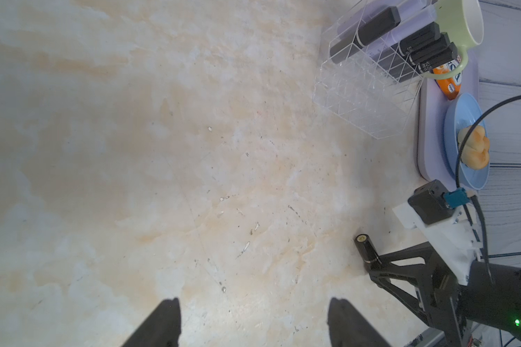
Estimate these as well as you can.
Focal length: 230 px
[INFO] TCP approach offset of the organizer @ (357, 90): 300 millimeters.
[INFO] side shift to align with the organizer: 163 millimeters right.
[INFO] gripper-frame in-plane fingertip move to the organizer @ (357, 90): 163 millimeters right, 34 millimeters up.
